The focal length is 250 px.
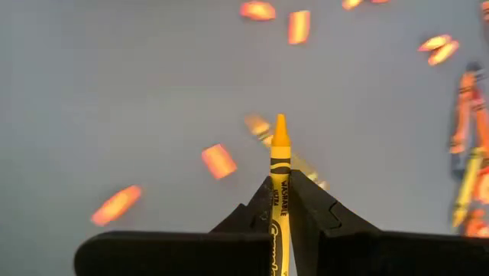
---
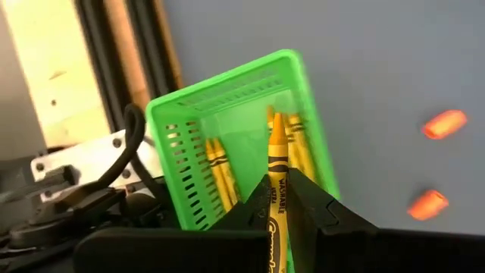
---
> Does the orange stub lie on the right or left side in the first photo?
left
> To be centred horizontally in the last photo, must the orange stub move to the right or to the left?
left
